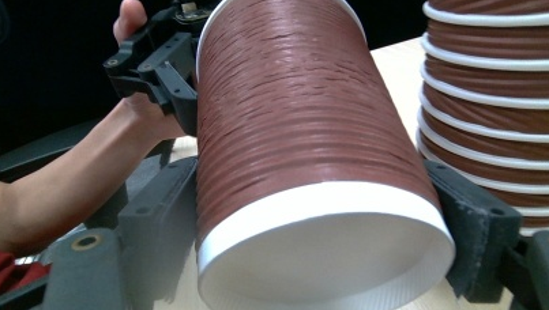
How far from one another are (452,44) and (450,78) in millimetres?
15

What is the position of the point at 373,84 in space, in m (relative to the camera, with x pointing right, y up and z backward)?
(0.026, 0.018, -0.078)

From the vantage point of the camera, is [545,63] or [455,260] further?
[545,63]

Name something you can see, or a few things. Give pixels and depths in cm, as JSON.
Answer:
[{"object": "cup", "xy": [308, 163], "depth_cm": 5.6}]

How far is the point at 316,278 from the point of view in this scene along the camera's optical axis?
72mm

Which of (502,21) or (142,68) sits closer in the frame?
(502,21)

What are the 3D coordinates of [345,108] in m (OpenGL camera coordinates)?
(0.016, 0.010, -0.066)

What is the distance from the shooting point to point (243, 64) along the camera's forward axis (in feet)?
0.256

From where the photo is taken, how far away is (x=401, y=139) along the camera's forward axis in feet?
0.223

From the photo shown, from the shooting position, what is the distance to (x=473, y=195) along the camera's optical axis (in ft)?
0.228

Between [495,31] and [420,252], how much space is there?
93mm

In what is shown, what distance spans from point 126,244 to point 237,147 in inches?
1.24

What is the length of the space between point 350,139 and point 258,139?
0.063 ft

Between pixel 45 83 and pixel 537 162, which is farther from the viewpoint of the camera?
pixel 45 83

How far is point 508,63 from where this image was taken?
0.107 metres

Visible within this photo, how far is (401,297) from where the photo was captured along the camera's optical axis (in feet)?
0.258

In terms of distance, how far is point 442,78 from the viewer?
13.5cm

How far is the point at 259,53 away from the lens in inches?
3.04
